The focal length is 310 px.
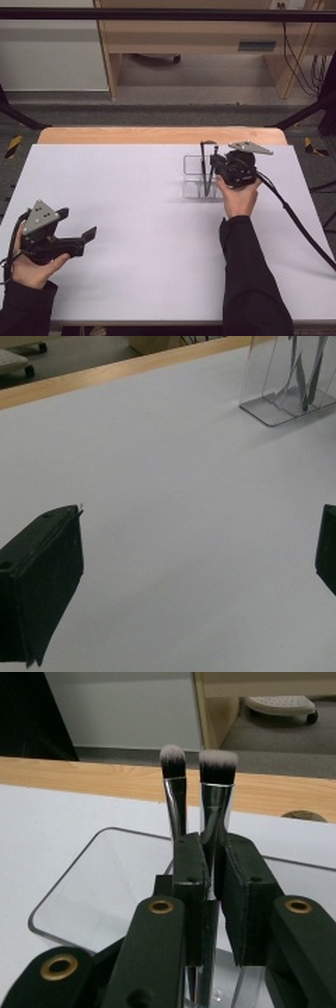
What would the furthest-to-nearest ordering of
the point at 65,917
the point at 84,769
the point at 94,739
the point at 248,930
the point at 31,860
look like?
1. the point at 94,739
2. the point at 84,769
3. the point at 31,860
4. the point at 65,917
5. the point at 248,930

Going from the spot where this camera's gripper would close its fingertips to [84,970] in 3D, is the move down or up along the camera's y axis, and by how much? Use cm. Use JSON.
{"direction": "down", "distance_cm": 1.7}

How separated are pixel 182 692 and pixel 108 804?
111.5 cm

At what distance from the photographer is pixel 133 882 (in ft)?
0.577

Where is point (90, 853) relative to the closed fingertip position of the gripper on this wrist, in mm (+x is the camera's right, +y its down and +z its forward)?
(-52, 0, 38)

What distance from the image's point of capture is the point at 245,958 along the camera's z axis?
8.0 cm

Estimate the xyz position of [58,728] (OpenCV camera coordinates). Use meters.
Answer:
(-0.495, -0.504, 1.399)

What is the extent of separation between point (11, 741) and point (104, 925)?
149.8cm

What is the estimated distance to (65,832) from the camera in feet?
1.082

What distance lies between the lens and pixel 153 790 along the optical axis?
0.387 metres

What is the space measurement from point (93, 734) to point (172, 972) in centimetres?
172.2

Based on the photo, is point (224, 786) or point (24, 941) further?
point (24, 941)

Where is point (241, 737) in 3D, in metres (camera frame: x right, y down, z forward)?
(0.399, -0.558, 1.627)

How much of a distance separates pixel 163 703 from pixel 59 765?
1005mm

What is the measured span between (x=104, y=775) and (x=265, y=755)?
120.8 cm

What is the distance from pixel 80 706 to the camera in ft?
5.035

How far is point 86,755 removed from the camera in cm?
173.2

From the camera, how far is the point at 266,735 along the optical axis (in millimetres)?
1580

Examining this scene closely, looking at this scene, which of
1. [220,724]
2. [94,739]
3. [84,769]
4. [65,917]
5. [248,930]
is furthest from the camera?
[94,739]

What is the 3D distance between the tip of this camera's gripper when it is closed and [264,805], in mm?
235

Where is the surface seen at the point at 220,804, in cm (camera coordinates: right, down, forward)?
(1.6, -1.1, 9.4)

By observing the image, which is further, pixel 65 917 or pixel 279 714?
pixel 279 714

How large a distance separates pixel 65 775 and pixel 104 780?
0.250 ft

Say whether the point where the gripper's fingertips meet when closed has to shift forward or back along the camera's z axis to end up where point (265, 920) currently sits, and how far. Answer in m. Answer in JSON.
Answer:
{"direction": "back", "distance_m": 0.035}

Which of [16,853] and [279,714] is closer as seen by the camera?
[16,853]

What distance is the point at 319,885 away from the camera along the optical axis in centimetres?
12.3

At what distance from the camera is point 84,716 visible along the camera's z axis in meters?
1.564
